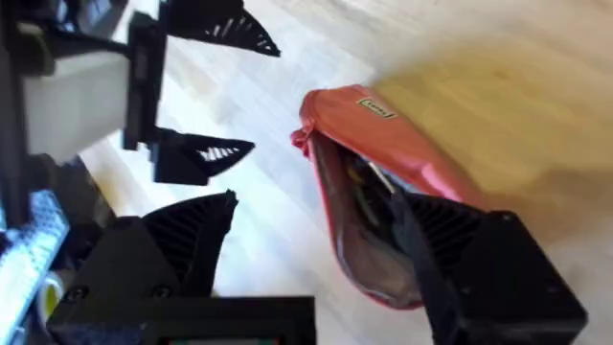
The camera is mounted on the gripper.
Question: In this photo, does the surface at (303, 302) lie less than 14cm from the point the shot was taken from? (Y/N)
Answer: Y

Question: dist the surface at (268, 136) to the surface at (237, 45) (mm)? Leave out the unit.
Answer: 173

